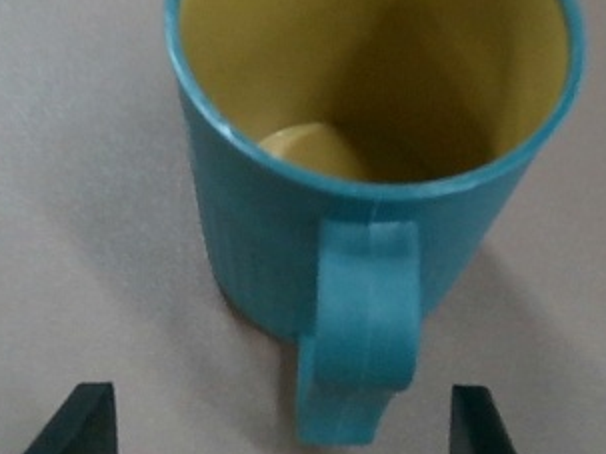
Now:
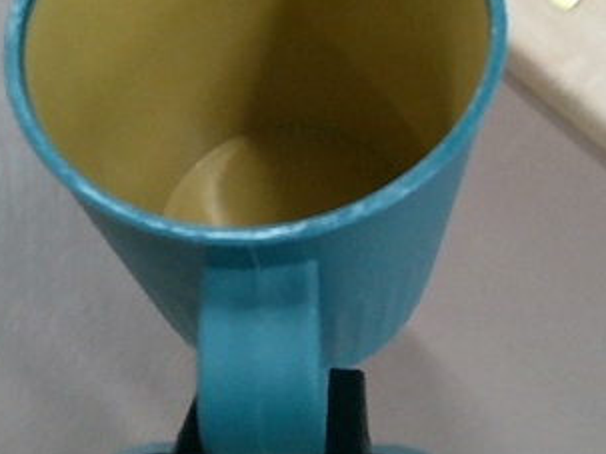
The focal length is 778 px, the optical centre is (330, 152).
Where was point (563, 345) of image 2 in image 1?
out of view
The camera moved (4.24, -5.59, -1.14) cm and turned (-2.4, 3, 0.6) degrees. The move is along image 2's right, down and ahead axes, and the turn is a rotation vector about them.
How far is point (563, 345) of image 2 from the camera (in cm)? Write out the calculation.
In image 1: out of view, so can't triangulate
Estimated depth ≈ 26.5 cm
